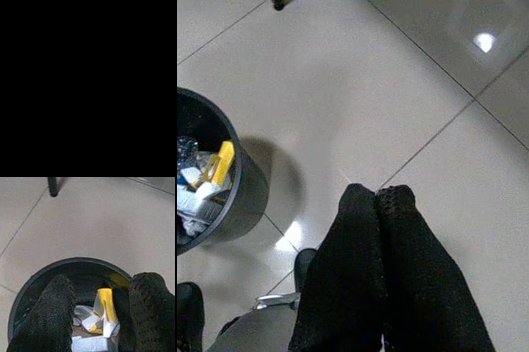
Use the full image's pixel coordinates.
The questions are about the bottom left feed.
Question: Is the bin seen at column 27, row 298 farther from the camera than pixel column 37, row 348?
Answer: Yes.

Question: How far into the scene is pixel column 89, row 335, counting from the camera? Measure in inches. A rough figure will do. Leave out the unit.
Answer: 19

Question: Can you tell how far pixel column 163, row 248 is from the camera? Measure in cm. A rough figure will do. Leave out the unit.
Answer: 72

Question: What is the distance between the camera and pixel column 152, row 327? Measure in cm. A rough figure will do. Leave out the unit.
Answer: 7

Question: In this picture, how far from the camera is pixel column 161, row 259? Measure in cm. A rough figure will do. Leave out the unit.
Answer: 71

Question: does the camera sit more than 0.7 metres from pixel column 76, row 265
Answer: No.

